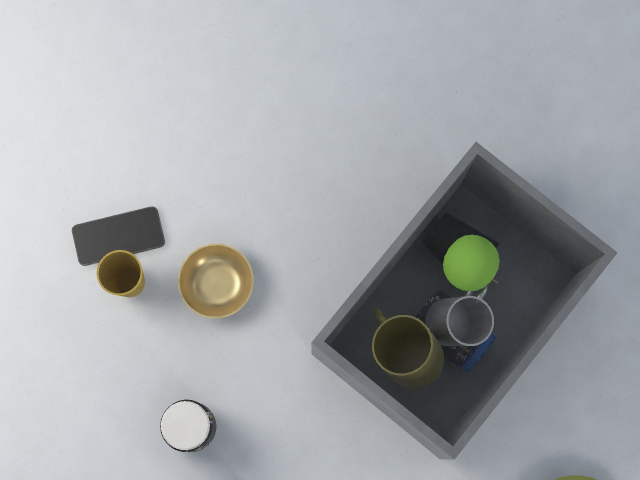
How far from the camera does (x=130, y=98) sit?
2146 millimetres

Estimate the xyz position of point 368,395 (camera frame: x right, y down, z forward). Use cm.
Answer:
(7.3, 23.3, 195.9)

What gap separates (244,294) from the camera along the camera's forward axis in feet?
6.81

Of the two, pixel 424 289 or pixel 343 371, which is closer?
pixel 343 371

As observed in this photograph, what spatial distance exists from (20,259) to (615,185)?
969 mm

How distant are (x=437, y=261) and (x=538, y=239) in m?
0.16

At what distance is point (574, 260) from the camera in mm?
2031

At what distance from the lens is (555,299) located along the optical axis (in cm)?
209.2

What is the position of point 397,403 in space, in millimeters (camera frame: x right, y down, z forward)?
(110, 231, 1848)

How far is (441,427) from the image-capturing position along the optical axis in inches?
81.03

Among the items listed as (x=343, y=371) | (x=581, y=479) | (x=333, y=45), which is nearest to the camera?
(x=343, y=371)

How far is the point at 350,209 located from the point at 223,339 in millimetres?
293

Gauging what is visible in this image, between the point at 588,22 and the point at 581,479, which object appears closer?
the point at 581,479

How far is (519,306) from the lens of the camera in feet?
6.86

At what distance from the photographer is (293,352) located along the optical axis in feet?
6.82

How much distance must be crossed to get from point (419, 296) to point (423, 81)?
35.7 cm

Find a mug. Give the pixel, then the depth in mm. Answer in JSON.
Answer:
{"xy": [407, 350], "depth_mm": 1972}

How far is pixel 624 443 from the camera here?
2058 millimetres
